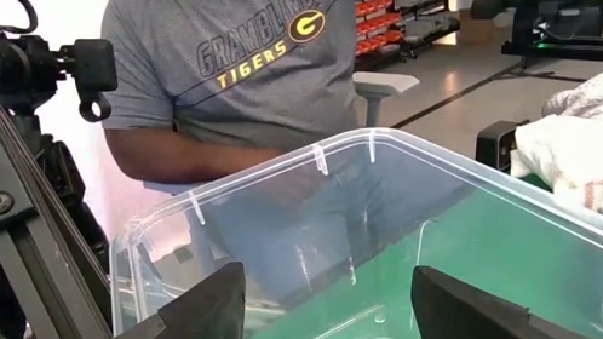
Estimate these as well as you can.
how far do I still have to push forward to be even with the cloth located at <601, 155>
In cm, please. 22.8 cm.
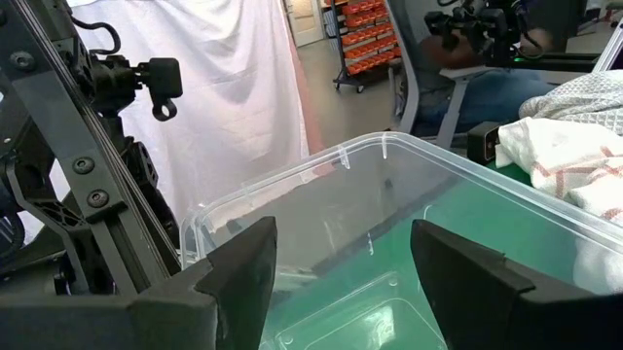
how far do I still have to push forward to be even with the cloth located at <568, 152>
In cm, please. 22.2 cm.
